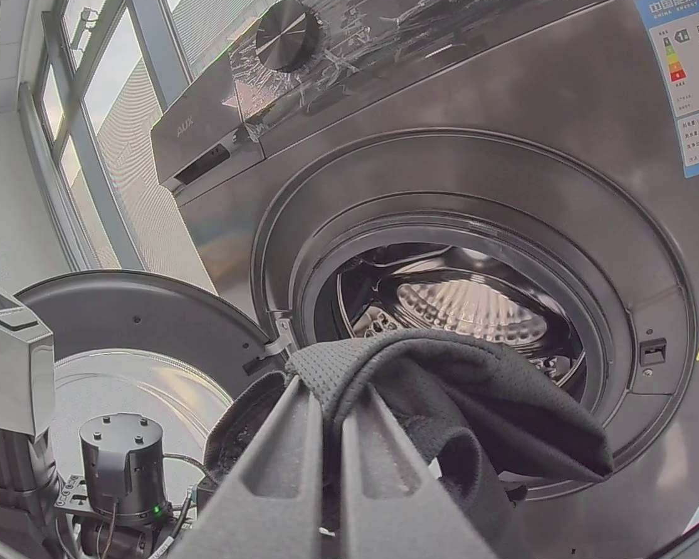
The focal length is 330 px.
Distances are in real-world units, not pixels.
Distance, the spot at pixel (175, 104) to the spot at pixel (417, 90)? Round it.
~31 cm
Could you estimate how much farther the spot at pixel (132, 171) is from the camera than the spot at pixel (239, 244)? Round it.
~137 cm
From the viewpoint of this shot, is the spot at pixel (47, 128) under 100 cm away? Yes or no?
No
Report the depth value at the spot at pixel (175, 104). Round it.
~33 cm
